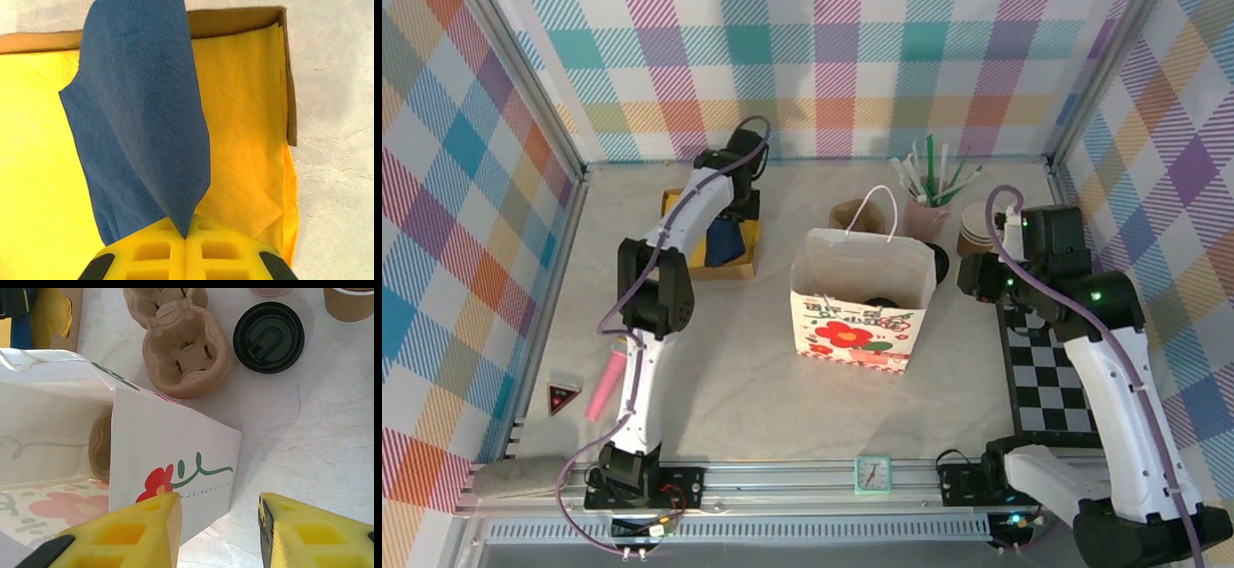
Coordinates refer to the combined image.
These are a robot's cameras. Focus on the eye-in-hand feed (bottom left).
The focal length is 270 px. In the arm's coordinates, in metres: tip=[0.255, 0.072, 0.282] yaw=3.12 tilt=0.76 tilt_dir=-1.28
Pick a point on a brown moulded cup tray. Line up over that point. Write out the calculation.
Brown moulded cup tray: at (174, 323)
Going straight down, the gripper lands at: (278, 483)
Offset right in the picture ≈ -0.112 m
Offset up in the picture ≈ 0.204 m
Picture right, in the arm's axes = (cos(yaw), sin(yaw)) = (cos(3.12), sin(3.12)) = (-1.000, 0.022)
Picture up, in the arm's axes = (-sin(yaw), cos(yaw)) = (-0.022, -1.000)
Move = offset right × picture right + offset up × picture up = -0.112 × (-1.000, 0.022) + 0.204 × (-0.022, -1.000) = (0.108, -0.206) m
New position = tip + move = (0.255, 0.072) + (0.108, -0.206) = (0.363, -0.134) m
Length of the move = √(0.108² + (-0.206)²) = 0.233 m
Already lined up (within 0.02 m)? 0.233 ≥ 0.02, so no
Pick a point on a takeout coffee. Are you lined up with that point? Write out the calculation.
Takeout coffee: at (268, 336)
Going straight down, the gripper lands at: (278, 483)
Offset right in the picture ≈ 0.003 m
Offset up in the picture ≈ 0.190 m
Picture right, in the arm's axes = (cos(yaw), sin(yaw)) = (cos(3.12), sin(3.12)) = (-1.000, 0.022)
Picture up, in the arm's axes = (-sin(yaw), cos(yaw)) = (-0.022, -1.000)
Move = offset right × picture right + offset up × picture up = 0.003 × (-1.000, 0.022) + 0.190 × (-0.022, -1.000) = (-0.007, -0.190) m
New position = tip + move = (0.255, 0.072) + (-0.007, -0.190) = (0.248, -0.118) m
Length of the move = √((-0.007)² + (-0.190)²) = 0.190 m
Lined up (within 0.02 m)? 0.190 ≥ 0.02, so no
